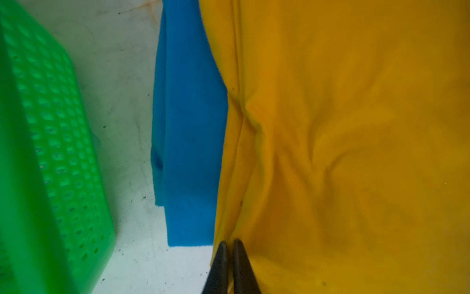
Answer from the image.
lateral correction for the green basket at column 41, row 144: left
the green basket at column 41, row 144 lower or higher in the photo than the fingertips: higher
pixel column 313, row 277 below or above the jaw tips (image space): below
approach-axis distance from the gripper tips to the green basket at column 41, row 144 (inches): 0.7
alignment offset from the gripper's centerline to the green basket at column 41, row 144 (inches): left by 3.8; up by 2.1
